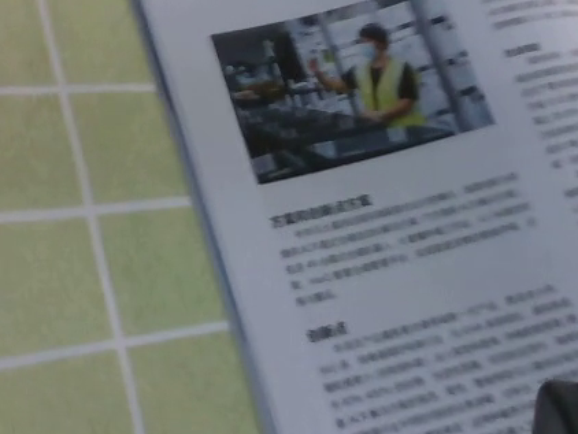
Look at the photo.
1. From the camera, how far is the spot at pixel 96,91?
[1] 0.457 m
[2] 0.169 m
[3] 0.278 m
[3] 0.278 m
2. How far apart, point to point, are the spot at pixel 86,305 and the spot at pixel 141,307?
0.016 m
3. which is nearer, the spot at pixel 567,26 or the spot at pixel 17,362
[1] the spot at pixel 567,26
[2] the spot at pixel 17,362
[2] the spot at pixel 17,362
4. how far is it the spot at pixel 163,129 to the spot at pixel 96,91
0.025 m
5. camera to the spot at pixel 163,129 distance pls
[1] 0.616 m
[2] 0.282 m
[2] 0.282 m
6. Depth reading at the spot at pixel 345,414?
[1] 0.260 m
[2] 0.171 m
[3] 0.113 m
[1] 0.260 m
